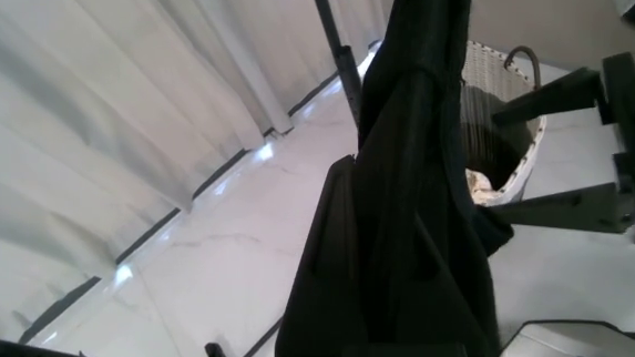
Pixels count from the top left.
[request] For this image, is the spot at pixel (x=121, y=295) less than 90 cm away from the camera?
a) No b) Yes
[reply] a
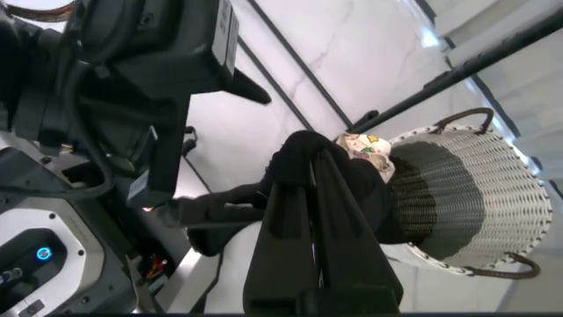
[request] For this image, is the spot at pixel (x=536, y=109) less than 270 cm away from the camera?
a) Yes b) No
[reply] a
